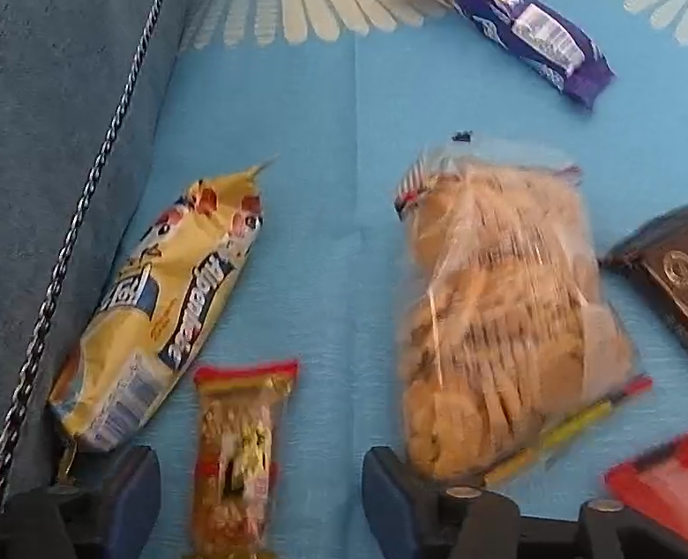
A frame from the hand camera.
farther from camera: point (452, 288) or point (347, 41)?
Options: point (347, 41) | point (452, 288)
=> point (347, 41)
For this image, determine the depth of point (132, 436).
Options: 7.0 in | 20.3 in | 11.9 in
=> 7.0 in
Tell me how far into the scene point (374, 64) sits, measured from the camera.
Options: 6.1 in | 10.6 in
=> 10.6 in
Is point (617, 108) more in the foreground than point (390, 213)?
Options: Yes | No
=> No
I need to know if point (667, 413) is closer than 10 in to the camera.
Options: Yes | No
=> Yes
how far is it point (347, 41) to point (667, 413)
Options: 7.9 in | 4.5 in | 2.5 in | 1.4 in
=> 7.9 in
